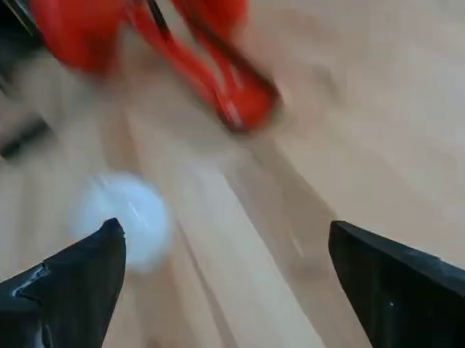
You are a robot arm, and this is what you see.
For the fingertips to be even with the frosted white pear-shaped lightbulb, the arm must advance 0.122 metres.
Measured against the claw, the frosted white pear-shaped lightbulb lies left.
